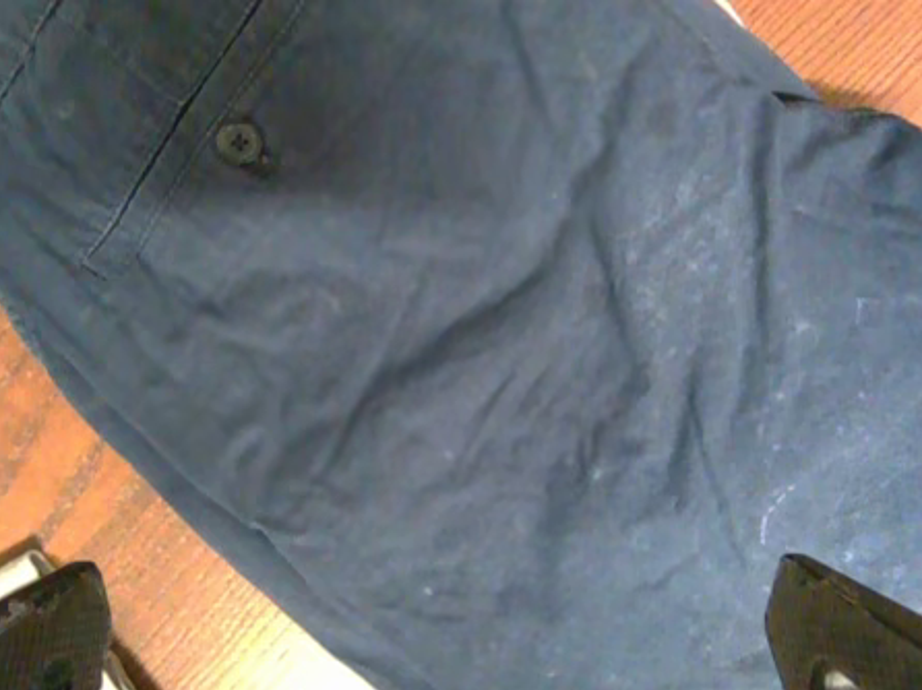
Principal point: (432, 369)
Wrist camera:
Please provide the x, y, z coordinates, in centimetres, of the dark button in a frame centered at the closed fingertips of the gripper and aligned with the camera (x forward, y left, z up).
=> [14.2, 6.8, 11.8]
